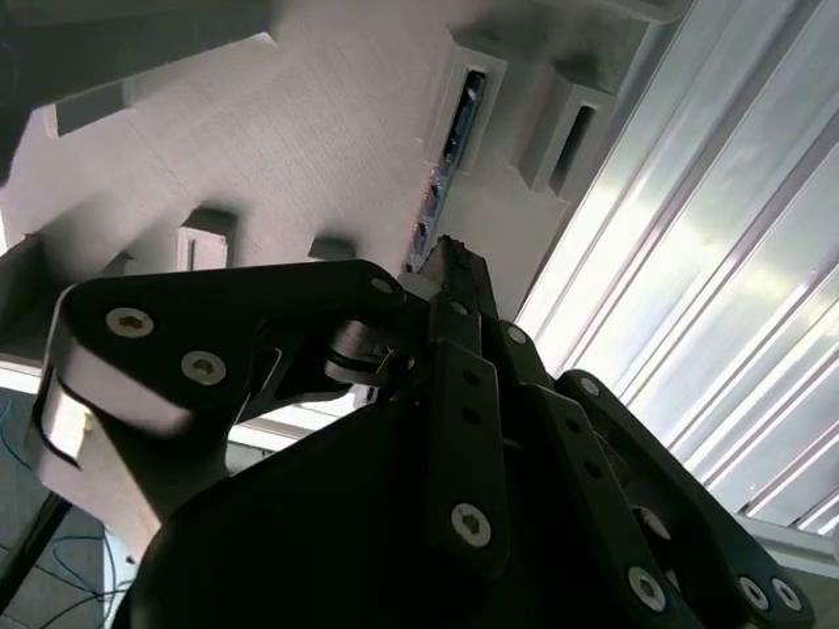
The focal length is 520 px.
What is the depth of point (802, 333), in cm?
23.7
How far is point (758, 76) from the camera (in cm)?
17.7
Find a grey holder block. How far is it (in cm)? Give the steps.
Pixel: (566, 136)
Opposite edges: (549, 186), (583, 85)
Size in the image = √((583 − 549)² + (186 − 85)²) = 107 px
Actual size ≈ 3.5 cm
Depth = focal length × actual size ÷ size in the image = 520 × 3.5 ÷ 107 = 17.0 cm
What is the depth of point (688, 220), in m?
0.206
